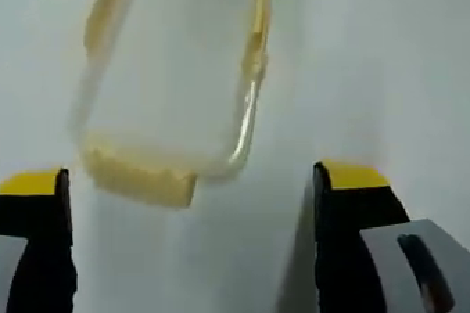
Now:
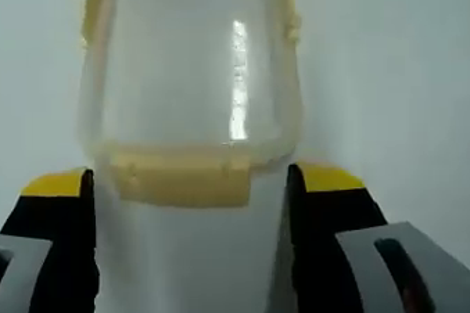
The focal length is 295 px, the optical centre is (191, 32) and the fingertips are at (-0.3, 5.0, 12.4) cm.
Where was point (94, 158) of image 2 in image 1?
[80, 153]
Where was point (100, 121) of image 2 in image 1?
[86, 122]
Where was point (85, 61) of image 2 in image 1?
[85, 68]
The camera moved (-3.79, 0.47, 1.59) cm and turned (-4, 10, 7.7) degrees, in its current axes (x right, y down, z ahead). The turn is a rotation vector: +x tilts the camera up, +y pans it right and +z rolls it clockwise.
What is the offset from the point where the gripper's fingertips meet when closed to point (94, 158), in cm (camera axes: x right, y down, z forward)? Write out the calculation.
In image 1: (80, 153)
Lens distortion: too large to triangulate
Depth by eye ≈ 13.4 cm
Right of the camera ≈ -4.9 cm
Down from the camera ≈ 6.4 cm
From the fingertips = (right, down, depth) - fingertips = (-4.9, 6.4, 13.4) - (-0.3, 5.0, 12.4) = (-4.6, 1.4, 1.0) cm
Between the fingers? maybe
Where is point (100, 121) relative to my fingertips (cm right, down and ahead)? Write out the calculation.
In image 1: (86, 122)
Lens distortion: noticeable, but triangulation still works here
Without the rotation = (86, 122) rotated by (4, -10, -7.7) degrees = (40, 123)
Parallax in x = 40 - 100 = -60 px
Pixels from centre = 40 - 191 = -151 px
Depth = (focal length · move right - pixels from centre · move ahead) / parallax = (295 · (-3.79) - (-151) · 1.59) / (-60) = (-1118.05 - (-240.09)) / (-60) = -877.96 / (-60) = 14.6 cm
Right of the camera ≈ -4.9 cm
Down from the camera ≈ 4.7 cm
From the fingertips = (right, down, depth) - fingertips = (-4.9, 4.7, 14.6) - (-0.3, 5.0, 12.4) = (-4.6, -0.3, 2.2) cm
Between the fingers? no
